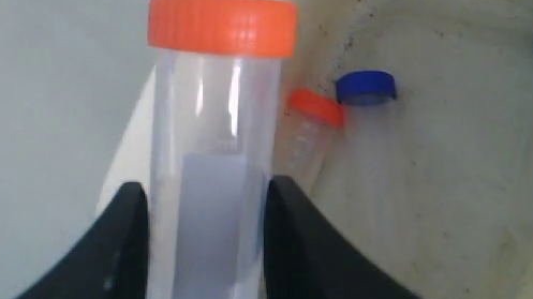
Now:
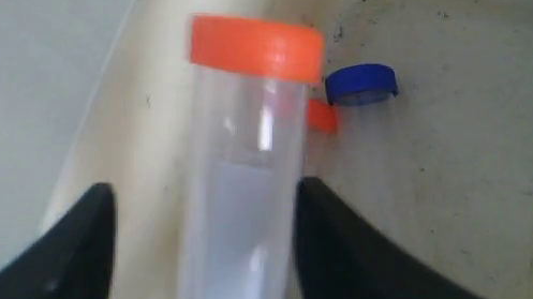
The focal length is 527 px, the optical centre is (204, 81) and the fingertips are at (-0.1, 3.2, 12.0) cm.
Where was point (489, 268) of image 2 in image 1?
[465, 249]
